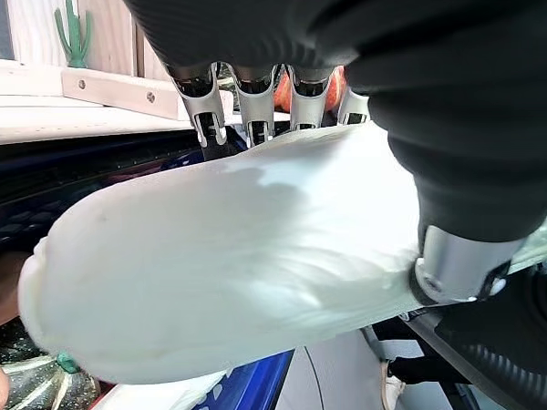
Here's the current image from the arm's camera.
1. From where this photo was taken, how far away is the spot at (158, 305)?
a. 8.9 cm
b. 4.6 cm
a. 8.9 cm
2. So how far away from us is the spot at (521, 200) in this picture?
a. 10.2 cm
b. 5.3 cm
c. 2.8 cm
b. 5.3 cm
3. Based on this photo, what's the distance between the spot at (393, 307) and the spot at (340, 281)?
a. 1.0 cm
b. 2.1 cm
b. 2.1 cm
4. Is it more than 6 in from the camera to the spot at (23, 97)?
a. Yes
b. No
a. Yes
